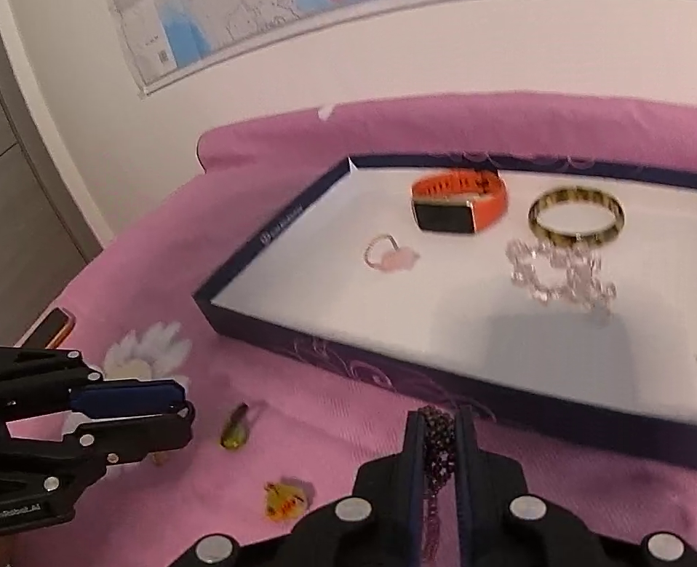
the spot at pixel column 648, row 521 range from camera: 11.4 cm
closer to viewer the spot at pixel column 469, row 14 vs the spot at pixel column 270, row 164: the spot at pixel column 469, row 14
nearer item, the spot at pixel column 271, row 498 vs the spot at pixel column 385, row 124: the spot at pixel column 271, row 498
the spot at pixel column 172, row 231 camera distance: 48.4 cm
